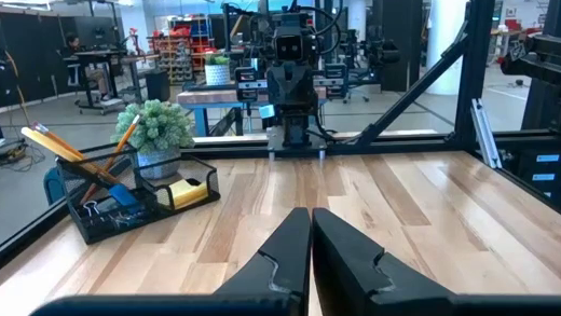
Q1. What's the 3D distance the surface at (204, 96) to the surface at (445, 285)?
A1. ~1.613 m

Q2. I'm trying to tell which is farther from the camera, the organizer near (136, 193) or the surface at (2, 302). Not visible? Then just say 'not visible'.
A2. The organizer near (136, 193)

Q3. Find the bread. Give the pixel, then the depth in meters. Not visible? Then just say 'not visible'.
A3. not visible

